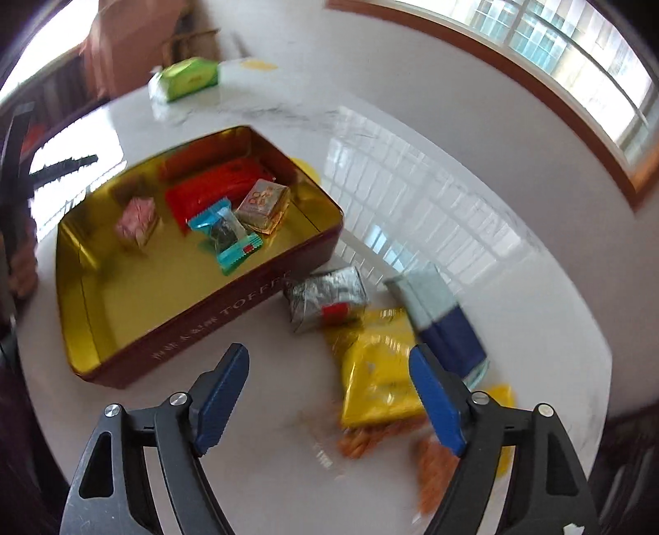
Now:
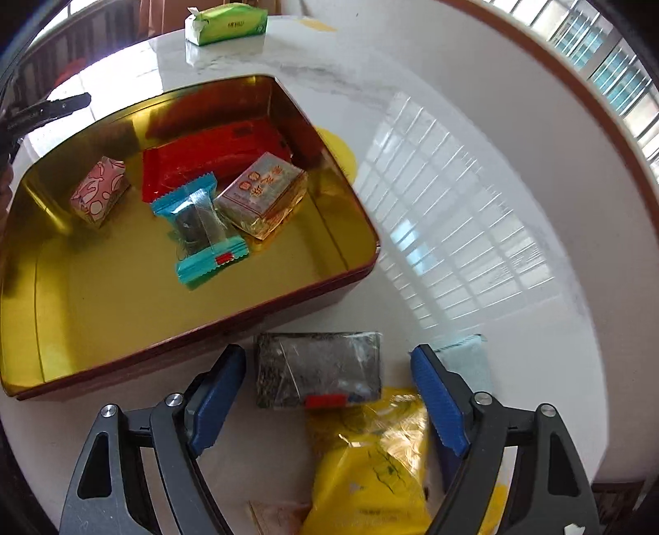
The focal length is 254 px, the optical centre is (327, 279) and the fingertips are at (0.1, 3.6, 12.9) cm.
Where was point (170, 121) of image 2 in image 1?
[173, 170]
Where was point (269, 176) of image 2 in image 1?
[266, 193]
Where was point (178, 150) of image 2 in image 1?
[191, 187]
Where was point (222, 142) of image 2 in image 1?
[223, 178]
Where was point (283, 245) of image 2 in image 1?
[282, 240]
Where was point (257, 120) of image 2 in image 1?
[243, 158]
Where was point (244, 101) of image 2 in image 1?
[230, 147]
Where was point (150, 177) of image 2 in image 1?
[176, 208]
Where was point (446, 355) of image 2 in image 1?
[410, 280]
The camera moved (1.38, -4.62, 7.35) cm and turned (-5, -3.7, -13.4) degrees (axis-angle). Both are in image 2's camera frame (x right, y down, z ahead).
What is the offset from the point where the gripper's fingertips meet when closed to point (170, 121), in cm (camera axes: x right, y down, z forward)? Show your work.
In image 1: (173, 170)
Lens distortion: too large to triangulate
Depth ≈ 14.1 cm
Right of the camera ≈ -12.3 cm
Down from the camera ≈ -12.4 cm
Offset = (right, down, depth) − fingertips = (-12.3, -12.4, 14.1) − (0.1, 3.6, 12.9) = (-12.4, -16.0, 1.2) cm
Is that point where the fingertips would close? no
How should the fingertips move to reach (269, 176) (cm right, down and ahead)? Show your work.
In image 1: (266, 193)
Lens distortion: small
Without the rotation = (266, 193) rotated by (5, 3.7, 13.4) degrees = (306, 158)
Disparity in x = 306 − 269 = 37 px
Pixels from centre = 306 − 327 = -21 px
Depth = (focal length × move right − pixels from centre × move ahead) ÷ disparity = (254 × 1.38 − (-21) × 7.35) ÷ 37 = (350.52 − (-154.35)) ÷ 37 = 504.87 ÷ 37 = 13.6 cm
Right of the camera ≈ -3.4 cm
Down from the camera ≈ -6.0 cm
Offset = (right, down, depth) − fingertips = (-3.4, -6.0, 13.6) − (0.1, 3.6, 12.9) = (-3.5, -9.6, 0.7) cm
Is that point where the fingertips would close? no
